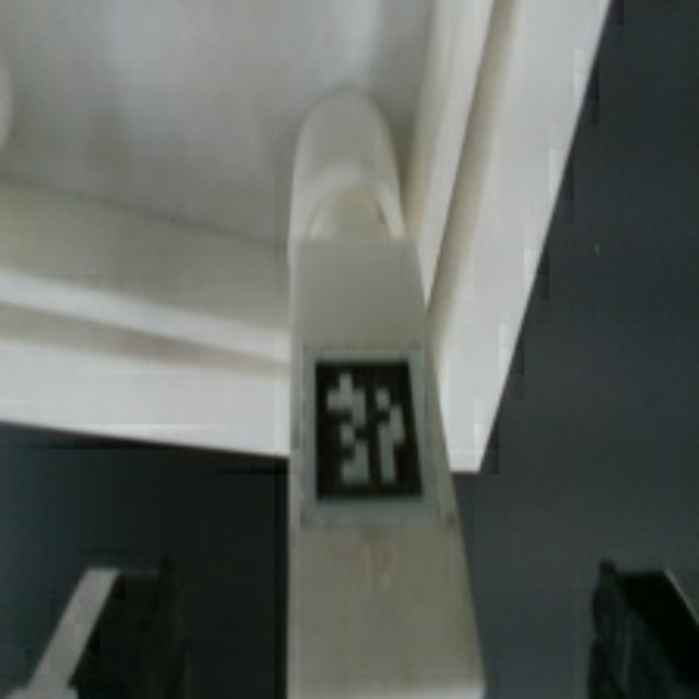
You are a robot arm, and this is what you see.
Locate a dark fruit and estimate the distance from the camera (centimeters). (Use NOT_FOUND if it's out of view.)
NOT_FOUND
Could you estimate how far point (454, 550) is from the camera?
8.9 cm
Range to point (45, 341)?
14.9 cm
